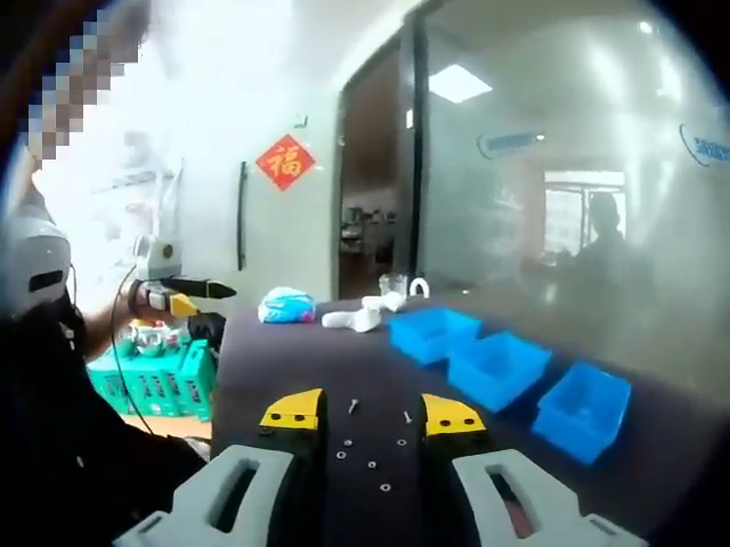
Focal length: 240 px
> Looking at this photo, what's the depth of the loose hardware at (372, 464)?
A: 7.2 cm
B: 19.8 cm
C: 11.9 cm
B
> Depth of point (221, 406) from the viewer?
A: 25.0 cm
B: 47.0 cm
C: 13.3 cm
A
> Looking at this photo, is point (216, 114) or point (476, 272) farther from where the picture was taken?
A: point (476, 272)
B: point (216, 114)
B
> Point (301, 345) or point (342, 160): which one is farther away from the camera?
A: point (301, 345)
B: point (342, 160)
B
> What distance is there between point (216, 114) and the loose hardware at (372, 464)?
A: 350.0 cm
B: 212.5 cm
B
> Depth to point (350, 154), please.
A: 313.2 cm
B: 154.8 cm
B
